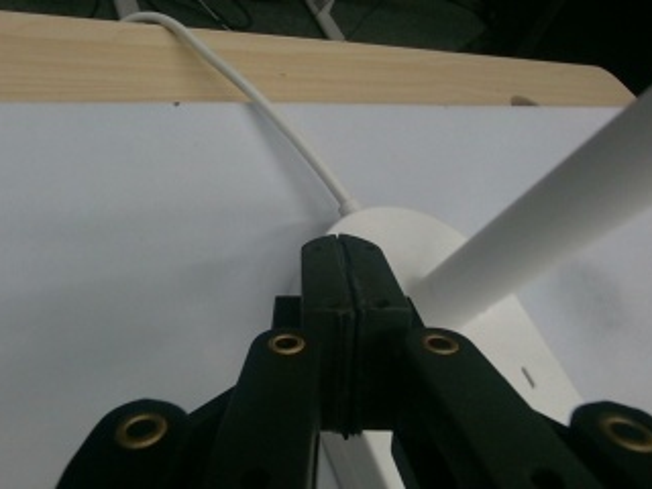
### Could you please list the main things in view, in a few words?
Gripper, white stand with pole, cable, table

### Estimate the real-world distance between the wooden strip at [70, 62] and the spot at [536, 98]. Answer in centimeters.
~40.3 cm

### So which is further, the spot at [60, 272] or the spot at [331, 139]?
the spot at [331, 139]

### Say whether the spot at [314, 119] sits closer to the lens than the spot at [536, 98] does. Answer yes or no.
yes

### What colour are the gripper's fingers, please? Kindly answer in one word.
Black

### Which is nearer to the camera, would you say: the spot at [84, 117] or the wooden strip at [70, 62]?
the spot at [84, 117]

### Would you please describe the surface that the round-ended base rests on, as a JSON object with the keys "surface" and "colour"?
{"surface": "tabletop covering", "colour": "white"}

